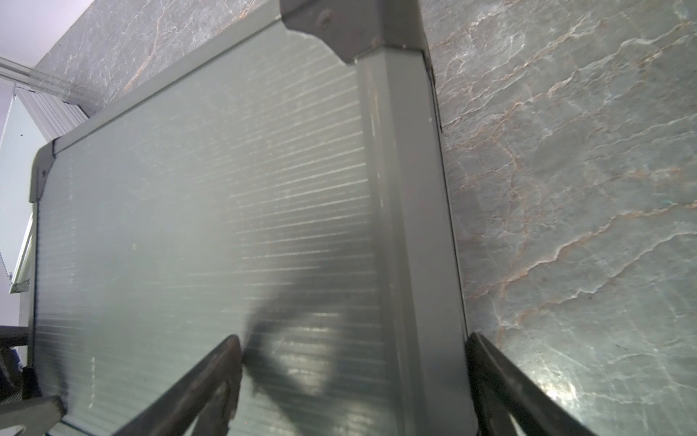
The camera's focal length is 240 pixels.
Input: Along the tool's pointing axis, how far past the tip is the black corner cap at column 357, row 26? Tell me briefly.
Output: Approximately 1.2 inches.
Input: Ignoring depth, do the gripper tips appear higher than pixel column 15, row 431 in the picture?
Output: Yes.
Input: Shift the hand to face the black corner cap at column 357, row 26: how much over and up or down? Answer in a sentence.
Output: The offset is 0.0 inches to the right and 4.0 inches up.
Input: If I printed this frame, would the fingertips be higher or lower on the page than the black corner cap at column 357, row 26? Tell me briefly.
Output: The fingertips are lower in the frame.
